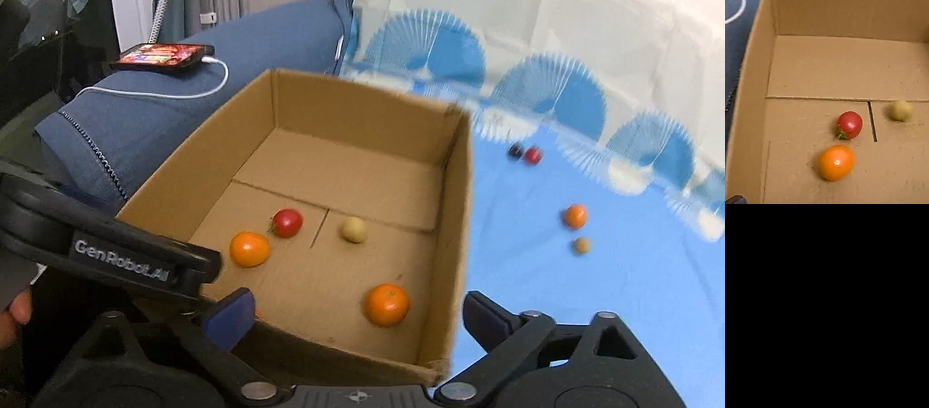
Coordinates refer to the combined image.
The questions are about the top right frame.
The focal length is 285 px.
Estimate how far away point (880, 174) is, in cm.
31.8
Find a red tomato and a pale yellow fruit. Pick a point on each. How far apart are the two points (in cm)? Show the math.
Red tomato: pixel (849, 124), depth ≈ 32.7 cm
Pale yellow fruit: pixel (901, 110), depth ≈ 35.7 cm
Offset across the image ≈ 6.9 cm
Depth offset = 35.7 - 32.7 = 3.0 cm
Distance = √(offset across the image² + depth offset²) = √(6.9² + 3.0²) = 7.5 cm
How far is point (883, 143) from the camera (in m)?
0.343
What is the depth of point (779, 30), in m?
0.422
